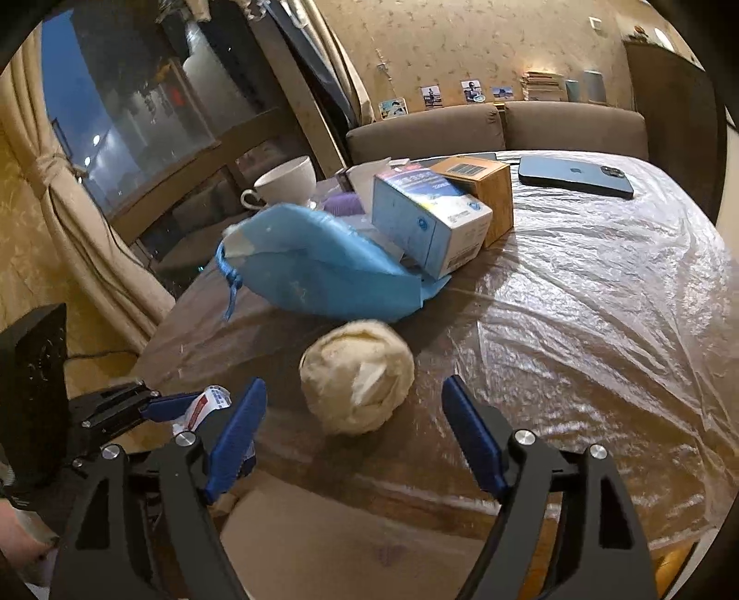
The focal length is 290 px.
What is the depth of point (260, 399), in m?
0.104
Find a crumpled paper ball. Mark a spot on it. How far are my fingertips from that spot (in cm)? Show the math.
Where the fingertips would meet: at (358, 391), depth ≈ 12.9 cm
Crumpled paper ball: at (358, 376), depth ≈ 11.1 cm
Forward = object depth - fingertip depth = 11.1 - 12.9 = -1.8 cm
Right of the fingertips ≈ 0.0 cm
Down from the fingertips ≈ -1.1 cm
Straight-line distance = √(forward² + right² + down²) = √((-1.8)² + 0.0² + (-1.1)²) = 2.1 cm
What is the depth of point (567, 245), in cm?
17.3
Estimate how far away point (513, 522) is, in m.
0.043
